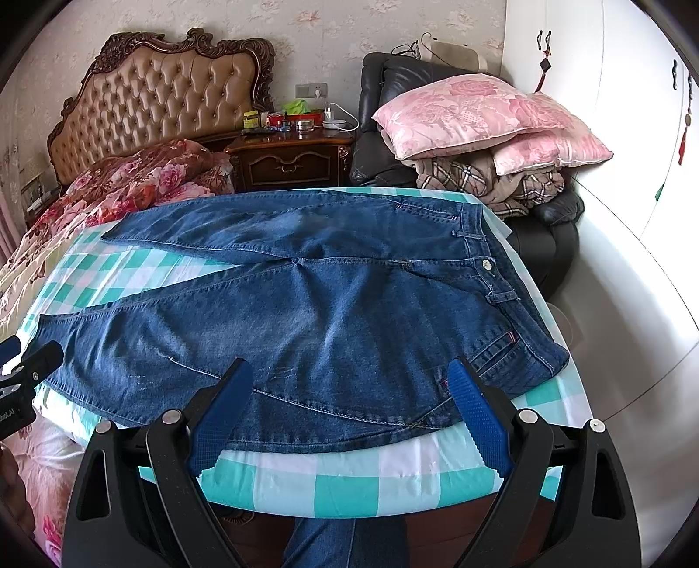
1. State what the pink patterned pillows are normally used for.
They are normally used to support the head or body while resting or sleeping.
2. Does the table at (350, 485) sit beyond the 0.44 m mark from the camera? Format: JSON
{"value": false}
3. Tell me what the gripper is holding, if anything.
The gripper's jaws are open and aren't holding anything.
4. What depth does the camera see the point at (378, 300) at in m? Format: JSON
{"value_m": 0.331}
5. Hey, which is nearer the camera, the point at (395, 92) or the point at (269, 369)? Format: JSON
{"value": "point at (269, 369)"}
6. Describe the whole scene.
A pair of dark blue jeans is spread out on a surface covered with a teal and white checked cloth in a bedroom. Behind it are a bed with a tufted brown headboard, a cluttered wooden nightstand, and a black chair piled with pink pillows and a plaid blanket. White cabinet doors stand on the right, and black gripper parts with blue pads are visible in the foreground.
